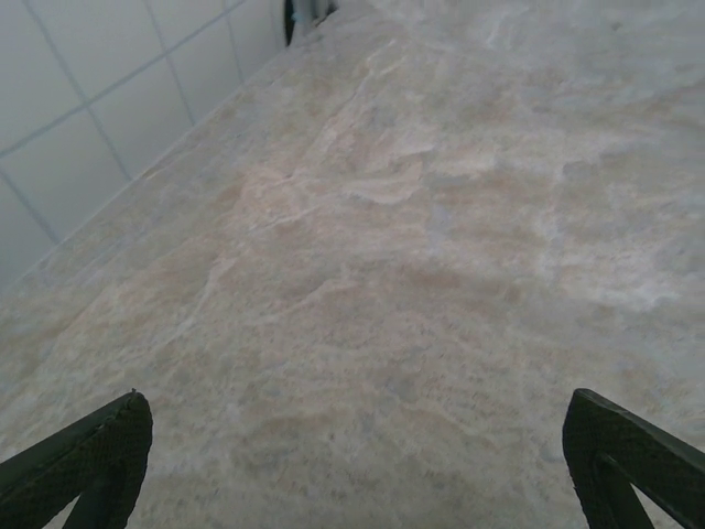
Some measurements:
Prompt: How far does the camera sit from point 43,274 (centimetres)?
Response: 20.5 centimetres

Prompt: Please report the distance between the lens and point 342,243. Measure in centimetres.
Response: 20.1 centimetres

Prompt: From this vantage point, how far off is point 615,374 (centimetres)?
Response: 14.6 centimetres

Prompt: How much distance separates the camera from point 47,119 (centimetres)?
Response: 25.8 centimetres

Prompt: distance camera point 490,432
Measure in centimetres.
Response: 13.6 centimetres

